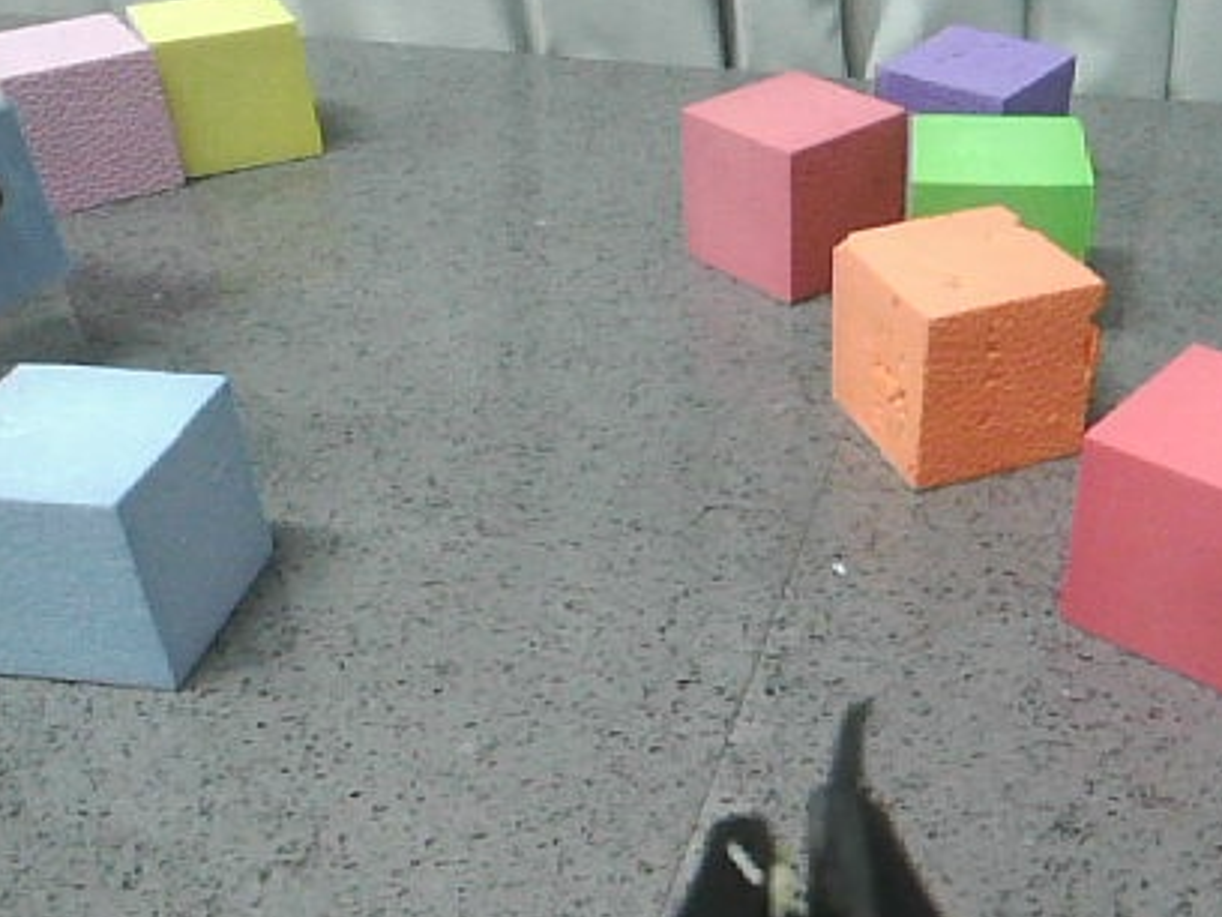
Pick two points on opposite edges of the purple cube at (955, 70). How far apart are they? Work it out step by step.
Real size ~ 7.8 cm
Edges: (879, 69), (1073, 73)
Size in the image = sqrt((1073 - 879)**2 + (73 - 69)**2) = 194 px
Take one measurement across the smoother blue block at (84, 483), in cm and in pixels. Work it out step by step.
Real size ~ 8.1 cm
Edges: (71, 678), (92, 370)
Size in the image = sqrt((92 - 71)**2 + (678 - 370)**2) = 309 px
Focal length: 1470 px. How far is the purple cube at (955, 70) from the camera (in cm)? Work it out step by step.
Distance from the camera = focal length * real size / size in the image = 1470 * 7.8 / 194 = 59.1 cm
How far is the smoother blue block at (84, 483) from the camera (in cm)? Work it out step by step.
Distance from the camera = focal length * real size / size in the image = 1470 * 8.1 / 309 = 38.5 cm
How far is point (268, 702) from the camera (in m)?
0.379
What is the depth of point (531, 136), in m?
0.689
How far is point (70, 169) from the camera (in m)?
0.614
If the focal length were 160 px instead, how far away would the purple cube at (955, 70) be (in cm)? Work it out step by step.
Distance from the camera = focal length * real size / size in the image = 160 * 7.8 / 194 = 6.4 cm
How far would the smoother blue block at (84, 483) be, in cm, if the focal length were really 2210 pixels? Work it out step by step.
Distance from the camera = focal length * real size / size in the image = 2210 * 8.1 / 309 = 57.9 cm
